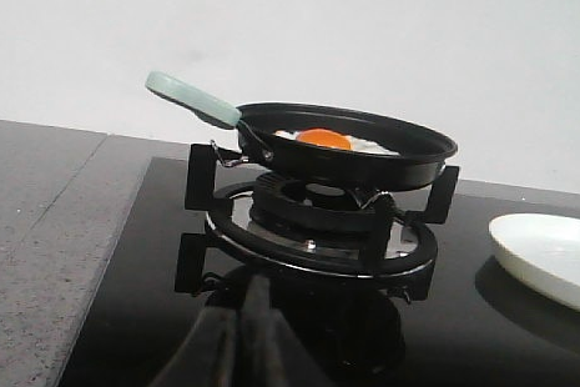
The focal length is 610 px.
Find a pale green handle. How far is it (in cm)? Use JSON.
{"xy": [211, 109], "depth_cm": 36.5}
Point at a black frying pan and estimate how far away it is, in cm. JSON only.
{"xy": [268, 117], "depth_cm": 50.1}
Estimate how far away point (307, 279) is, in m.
0.39
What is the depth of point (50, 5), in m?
0.67
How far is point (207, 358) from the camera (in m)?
0.10
